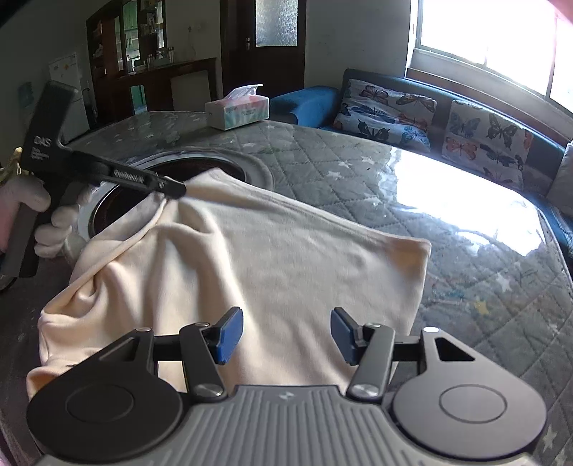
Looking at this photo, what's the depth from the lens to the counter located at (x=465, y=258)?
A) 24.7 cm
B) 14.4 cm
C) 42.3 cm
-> A) 24.7 cm
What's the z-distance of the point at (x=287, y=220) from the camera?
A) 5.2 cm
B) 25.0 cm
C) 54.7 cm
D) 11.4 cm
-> B) 25.0 cm
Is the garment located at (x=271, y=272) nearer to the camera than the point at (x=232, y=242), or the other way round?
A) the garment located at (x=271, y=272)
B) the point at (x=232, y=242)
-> A) the garment located at (x=271, y=272)
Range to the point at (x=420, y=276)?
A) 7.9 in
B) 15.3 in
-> A) 7.9 in
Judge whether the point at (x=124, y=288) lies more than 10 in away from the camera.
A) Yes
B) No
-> B) No
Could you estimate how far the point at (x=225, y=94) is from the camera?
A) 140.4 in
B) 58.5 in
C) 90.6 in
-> C) 90.6 in
